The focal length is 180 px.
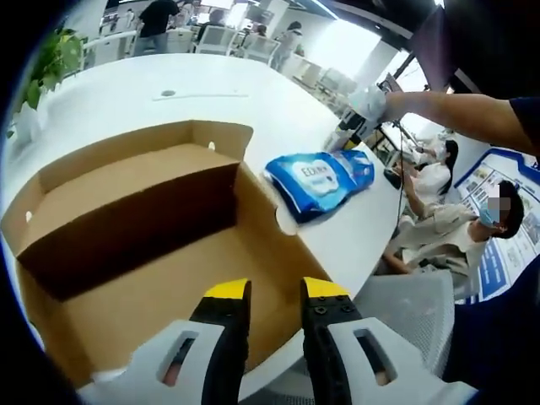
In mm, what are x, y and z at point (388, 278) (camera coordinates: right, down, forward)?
(200, 138, 252)

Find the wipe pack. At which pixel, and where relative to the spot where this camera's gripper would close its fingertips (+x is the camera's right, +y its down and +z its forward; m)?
(320, 179), offset (0.080, -0.089, 0.185)

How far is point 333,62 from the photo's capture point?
337.3cm

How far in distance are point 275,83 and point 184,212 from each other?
0.748 meters

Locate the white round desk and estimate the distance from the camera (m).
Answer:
(212, 94), 0.412 m

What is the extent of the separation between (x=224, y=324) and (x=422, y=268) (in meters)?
0.902

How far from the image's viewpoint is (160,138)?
223mm

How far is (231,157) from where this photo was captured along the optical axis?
19.0cm

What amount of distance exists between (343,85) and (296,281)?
14.965 feet

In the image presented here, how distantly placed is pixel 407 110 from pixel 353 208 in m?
0.258

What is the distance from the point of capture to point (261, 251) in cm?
20.0

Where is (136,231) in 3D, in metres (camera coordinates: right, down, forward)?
(-0.139, 0.030, 0.133)

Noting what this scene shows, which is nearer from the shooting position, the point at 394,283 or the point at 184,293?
the point at 184,293

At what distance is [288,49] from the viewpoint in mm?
2512

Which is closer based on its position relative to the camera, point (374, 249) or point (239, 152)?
point (239, 152)

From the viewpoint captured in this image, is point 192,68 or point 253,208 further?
point 192,68

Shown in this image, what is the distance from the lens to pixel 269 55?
222.9 centimetres

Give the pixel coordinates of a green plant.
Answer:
(51, 58)

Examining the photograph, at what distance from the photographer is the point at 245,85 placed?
1.745 ft

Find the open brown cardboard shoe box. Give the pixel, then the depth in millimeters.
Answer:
(144, 228), 140 millimeters

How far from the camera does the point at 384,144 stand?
6.721ft
